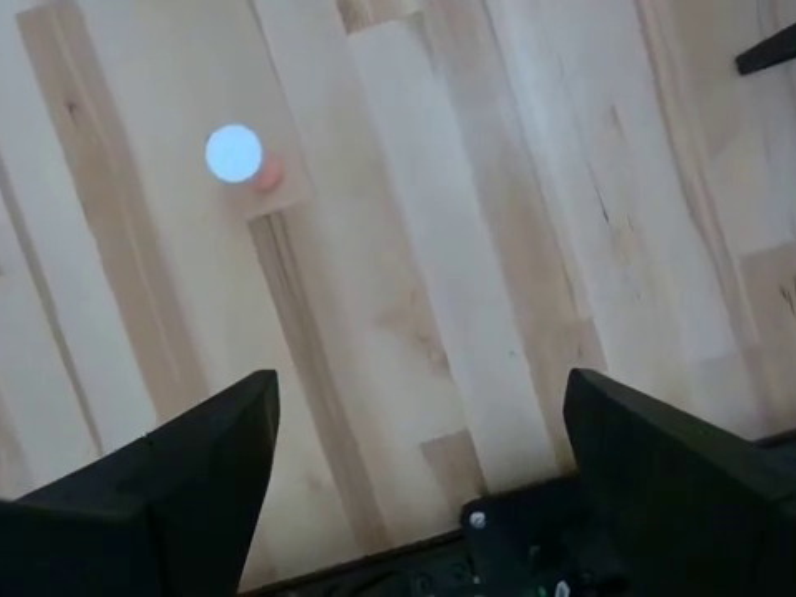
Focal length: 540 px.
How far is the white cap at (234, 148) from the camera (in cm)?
24.2
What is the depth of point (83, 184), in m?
0.31
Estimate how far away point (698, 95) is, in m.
0.30
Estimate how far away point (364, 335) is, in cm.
31.9
